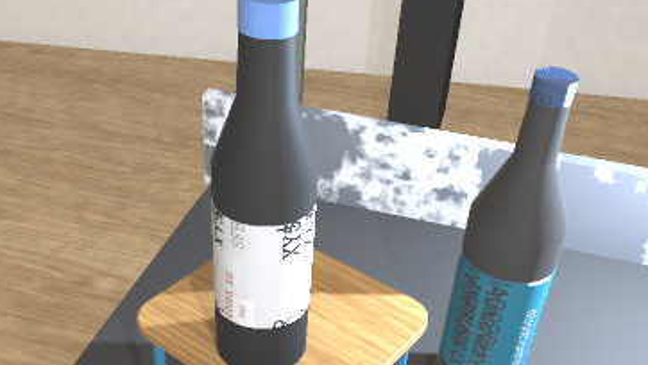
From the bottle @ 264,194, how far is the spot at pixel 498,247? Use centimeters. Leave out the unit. 23.0
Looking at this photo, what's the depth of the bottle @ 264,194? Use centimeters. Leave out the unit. 40.4
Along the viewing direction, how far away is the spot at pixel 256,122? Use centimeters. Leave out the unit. 39.7
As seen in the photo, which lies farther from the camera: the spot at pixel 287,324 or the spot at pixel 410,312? spot at pixel 410,312
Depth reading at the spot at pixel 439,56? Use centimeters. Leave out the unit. 271.7
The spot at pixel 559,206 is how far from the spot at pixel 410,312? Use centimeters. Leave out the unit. 13.6
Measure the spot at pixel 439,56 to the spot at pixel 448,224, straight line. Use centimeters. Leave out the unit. 189.5
